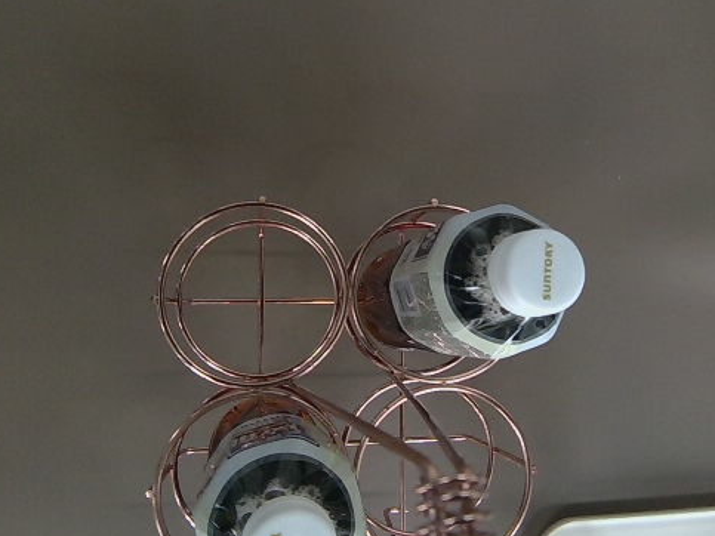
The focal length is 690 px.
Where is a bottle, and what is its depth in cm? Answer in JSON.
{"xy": [481, 286], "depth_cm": 27.9}
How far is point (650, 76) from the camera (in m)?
0.537
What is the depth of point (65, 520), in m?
0.461
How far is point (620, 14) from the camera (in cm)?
53.2
